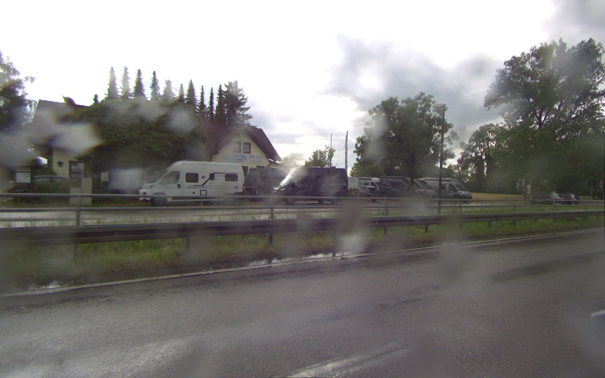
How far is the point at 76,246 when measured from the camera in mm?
6488

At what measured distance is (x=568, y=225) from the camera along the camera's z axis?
14631 mm

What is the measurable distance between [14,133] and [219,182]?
39.7m

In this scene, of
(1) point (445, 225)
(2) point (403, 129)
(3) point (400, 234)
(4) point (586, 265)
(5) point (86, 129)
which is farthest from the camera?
(2) point (403, 129)

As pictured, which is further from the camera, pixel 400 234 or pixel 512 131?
pixel 512 131

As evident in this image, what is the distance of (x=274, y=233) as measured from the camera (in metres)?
8.99

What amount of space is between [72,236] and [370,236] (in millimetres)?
7279

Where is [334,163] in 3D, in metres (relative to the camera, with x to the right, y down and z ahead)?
(6.49, -5.73, 67.18)

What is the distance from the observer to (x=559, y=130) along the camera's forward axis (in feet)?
159

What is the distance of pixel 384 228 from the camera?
32.6 ft

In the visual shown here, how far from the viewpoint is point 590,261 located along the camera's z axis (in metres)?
6.95

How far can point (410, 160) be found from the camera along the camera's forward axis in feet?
99.6

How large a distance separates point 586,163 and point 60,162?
74639 millimetres

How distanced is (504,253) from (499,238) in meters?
2.93

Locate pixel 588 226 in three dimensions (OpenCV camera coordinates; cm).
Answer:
(1358, 160, 1487)

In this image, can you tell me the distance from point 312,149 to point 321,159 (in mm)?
5463

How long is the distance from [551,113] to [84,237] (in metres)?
61.6

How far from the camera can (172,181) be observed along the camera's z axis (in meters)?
17.6

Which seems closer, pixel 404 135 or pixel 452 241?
pixel 452 241

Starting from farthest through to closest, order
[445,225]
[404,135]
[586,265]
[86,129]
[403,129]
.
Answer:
[404,135] → [403,129] → [86,129] → [445,225] → [586,265]

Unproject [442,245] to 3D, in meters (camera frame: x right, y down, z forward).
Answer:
(3.84, 1.45, 8.62)

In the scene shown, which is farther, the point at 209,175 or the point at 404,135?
the point at 404,135

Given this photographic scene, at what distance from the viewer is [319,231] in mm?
9763
